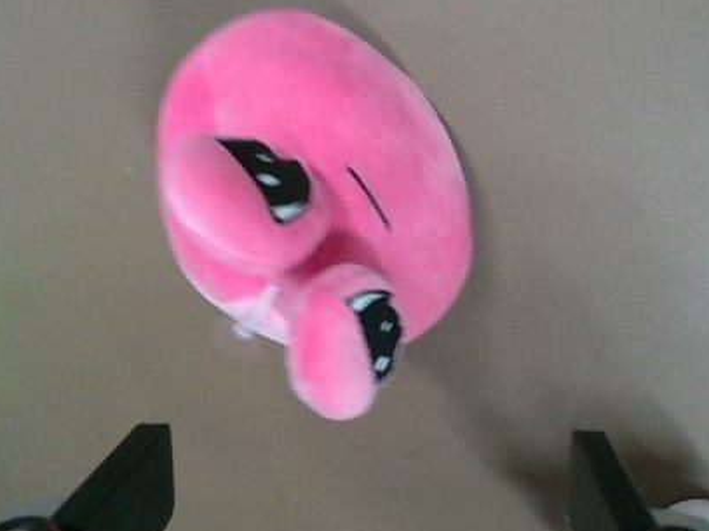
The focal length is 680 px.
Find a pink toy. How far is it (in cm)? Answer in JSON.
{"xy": [317, 216], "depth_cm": 26.0}
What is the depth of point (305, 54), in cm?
32.4
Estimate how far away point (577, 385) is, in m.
0.46
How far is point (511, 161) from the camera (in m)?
0.41
